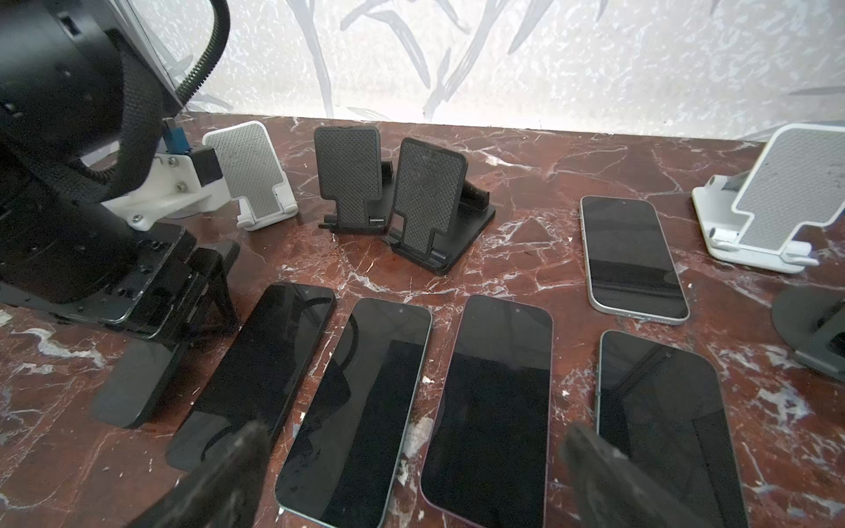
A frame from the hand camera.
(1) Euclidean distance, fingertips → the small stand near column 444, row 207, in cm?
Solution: Close to 19.6 cm.
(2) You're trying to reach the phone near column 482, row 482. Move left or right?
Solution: The answer is right.
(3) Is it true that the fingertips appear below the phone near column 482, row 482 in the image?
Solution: No.
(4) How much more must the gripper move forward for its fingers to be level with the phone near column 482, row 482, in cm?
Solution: About 4.2 cm, forward only.
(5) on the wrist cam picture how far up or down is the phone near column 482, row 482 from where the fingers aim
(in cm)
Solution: A correction of 10.1 cm down.
